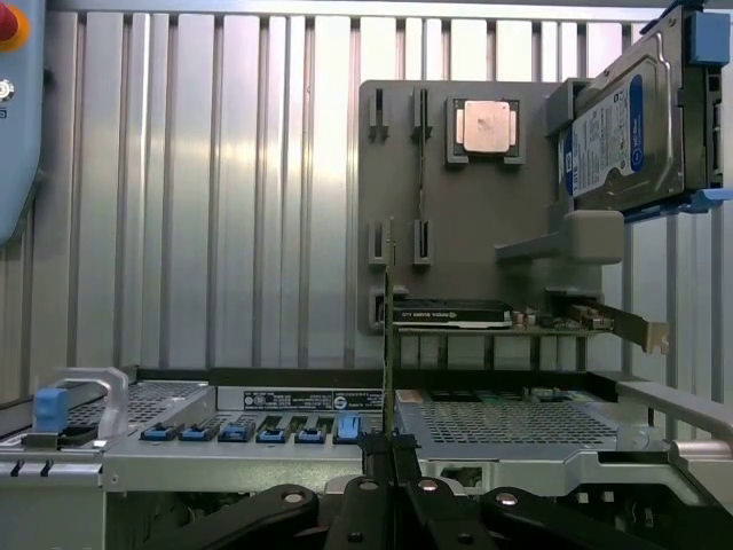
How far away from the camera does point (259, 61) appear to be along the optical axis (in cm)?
39.3

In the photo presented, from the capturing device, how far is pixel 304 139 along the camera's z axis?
0.390 m

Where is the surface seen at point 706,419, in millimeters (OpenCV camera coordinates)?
(185, 76, 242)

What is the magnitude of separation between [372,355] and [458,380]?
2.91 inches

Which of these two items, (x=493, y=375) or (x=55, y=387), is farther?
(x=493, y=375)

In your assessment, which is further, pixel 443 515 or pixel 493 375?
pixel 493 375

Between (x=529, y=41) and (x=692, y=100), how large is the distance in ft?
0.648

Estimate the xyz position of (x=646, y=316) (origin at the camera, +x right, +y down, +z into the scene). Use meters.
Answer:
(0.245, 0.032, 0.390)

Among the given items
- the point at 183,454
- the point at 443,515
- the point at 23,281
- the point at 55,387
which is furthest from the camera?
the point at 23,281

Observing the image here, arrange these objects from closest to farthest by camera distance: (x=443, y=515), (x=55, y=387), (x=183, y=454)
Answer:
(x=443, y=515) < (x=183, y=454) < (x=55, y=387)

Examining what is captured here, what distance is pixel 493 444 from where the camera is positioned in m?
0.241

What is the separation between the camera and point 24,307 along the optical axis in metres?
0.382

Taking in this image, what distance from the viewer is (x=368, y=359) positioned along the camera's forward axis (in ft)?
1.259

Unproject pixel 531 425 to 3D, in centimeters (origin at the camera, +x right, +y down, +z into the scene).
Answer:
(10.2, 8.9, 27.4)

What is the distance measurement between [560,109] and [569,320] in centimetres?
16.9

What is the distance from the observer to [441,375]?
370 mm

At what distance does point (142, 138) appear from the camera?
0.388 meters

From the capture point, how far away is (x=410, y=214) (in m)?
0.380

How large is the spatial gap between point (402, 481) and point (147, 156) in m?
0.373

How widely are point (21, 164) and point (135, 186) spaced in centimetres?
8.3

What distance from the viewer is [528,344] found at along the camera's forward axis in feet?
1.270

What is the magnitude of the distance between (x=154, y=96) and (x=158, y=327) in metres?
0.200

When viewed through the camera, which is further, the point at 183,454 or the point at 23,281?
the point at 23,281
